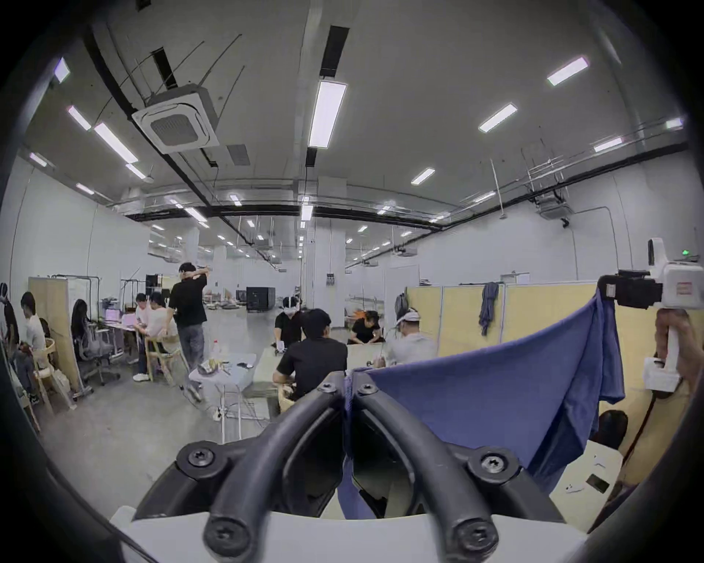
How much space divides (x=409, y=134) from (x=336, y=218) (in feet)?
11.532

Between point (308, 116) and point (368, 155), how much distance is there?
7.770ft

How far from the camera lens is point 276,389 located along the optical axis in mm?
1662

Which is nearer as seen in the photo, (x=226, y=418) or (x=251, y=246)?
(x=226, y=418)

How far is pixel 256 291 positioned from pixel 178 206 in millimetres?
4262

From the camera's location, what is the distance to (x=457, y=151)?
15.372 feet

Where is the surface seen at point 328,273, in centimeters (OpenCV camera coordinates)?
(-75.1, -29.2, 656.6)

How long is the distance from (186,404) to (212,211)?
5.314 meters

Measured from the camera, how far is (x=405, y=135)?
432.2 cm

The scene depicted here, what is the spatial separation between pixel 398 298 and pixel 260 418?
8.629ft

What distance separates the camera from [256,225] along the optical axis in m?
7.111

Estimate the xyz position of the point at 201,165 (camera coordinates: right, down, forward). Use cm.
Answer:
(-478.1, -372.2, 478.0)

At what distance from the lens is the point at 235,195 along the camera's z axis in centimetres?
549.7

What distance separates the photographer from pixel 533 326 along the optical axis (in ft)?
4.146

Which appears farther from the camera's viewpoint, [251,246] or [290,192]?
[251,246]

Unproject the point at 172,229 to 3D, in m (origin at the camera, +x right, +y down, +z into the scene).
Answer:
(-6.413, -1.895, 5.445)

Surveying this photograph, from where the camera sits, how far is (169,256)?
5412 mm

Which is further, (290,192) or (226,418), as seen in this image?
(290,192)

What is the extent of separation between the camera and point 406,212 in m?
7.479

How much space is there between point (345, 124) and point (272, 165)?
2.716 meters

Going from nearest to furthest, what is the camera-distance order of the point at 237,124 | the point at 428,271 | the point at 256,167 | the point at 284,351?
the point at 284,351 → the point at 237,124 → the point at 256,167 → the point at 428,271

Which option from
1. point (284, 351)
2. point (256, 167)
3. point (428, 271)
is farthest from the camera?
point (428, 271)

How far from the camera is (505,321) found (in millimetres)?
1577
